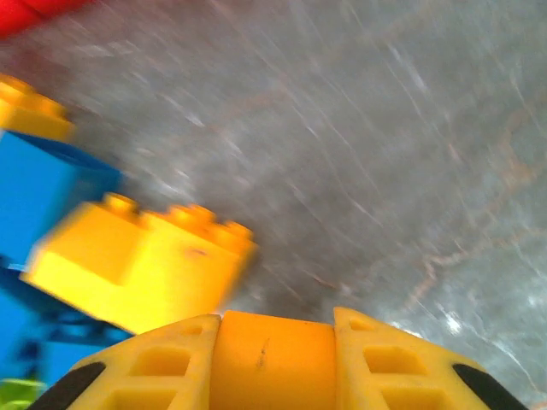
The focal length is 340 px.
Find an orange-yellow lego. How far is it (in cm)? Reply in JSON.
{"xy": [145, 271], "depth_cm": 10.7}
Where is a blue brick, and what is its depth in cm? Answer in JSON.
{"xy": [48, 175], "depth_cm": 11.0}
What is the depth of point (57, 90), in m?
0.143
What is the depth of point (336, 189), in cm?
13.1
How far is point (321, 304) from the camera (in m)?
0.132
